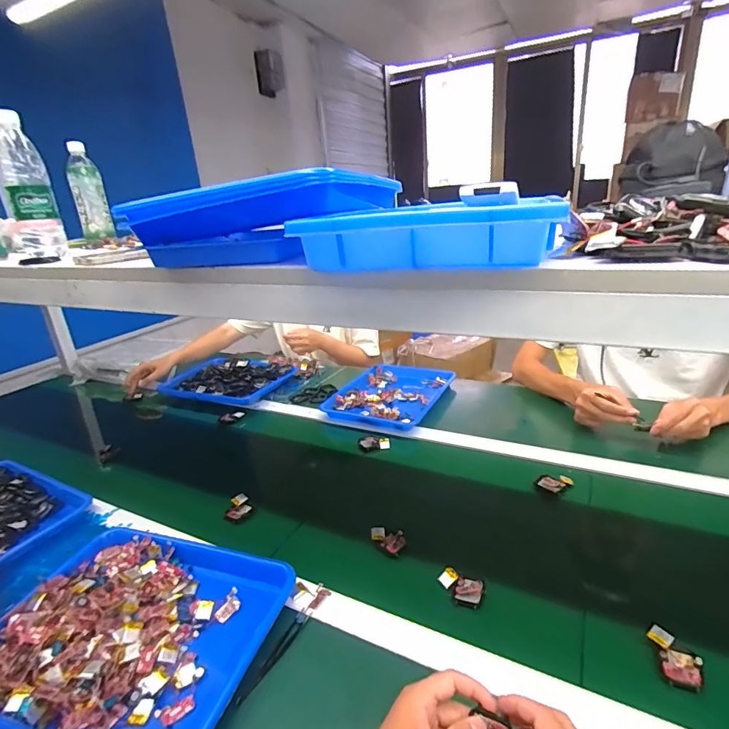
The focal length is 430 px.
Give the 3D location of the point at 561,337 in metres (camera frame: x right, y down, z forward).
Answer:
(0.147, -0.020, 0.318)

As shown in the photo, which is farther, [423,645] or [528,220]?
[423,645]

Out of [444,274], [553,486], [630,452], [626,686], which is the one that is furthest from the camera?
[630,452]

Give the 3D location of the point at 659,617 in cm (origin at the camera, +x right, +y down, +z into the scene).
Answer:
(63.5, 54.4, 91.1)

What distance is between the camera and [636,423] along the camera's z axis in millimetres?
788

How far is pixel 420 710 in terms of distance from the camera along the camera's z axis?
0.358 m

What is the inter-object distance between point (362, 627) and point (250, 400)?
66.2 centimetres

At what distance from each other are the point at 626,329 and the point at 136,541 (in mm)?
658

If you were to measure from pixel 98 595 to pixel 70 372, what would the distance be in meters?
1.060

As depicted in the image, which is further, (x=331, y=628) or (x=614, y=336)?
(x=331, y=628)

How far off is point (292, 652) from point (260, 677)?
0.040 meters

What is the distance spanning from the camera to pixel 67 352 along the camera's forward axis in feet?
4.725

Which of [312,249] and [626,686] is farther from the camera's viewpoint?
[626,686]

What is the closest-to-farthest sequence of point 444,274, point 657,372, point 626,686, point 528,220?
point 528,220 < point 444,274 < point 626,686 < point 657,372

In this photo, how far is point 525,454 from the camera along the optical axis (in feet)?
2.643

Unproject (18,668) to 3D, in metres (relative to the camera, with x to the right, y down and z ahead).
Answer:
(-0.362, 0.318, 0.456)

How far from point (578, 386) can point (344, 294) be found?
0.701 meters

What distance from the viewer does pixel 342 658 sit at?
0.473 meters

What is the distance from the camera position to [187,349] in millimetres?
1313

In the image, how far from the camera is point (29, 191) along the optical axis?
0.688 m

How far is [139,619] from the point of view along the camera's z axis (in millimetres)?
503

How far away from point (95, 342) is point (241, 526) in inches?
55.97

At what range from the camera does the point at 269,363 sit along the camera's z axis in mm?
1281
